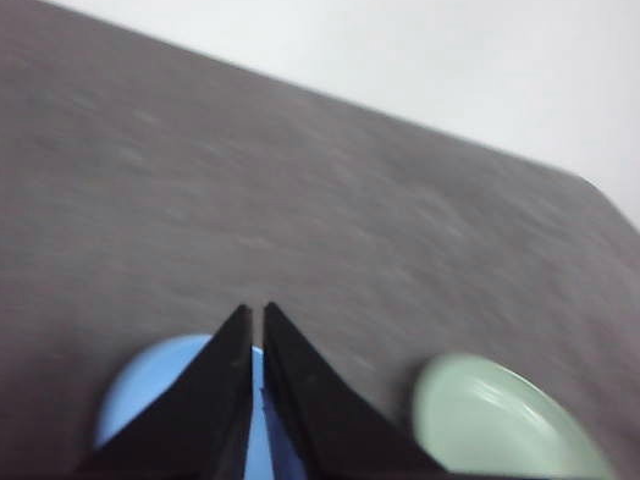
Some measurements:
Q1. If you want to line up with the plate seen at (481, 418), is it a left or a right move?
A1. Right

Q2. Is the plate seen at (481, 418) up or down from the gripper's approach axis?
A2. Down

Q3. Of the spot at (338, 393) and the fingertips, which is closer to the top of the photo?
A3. The fingertips

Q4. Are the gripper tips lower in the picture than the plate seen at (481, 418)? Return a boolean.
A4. False

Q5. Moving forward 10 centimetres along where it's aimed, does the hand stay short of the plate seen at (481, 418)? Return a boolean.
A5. True

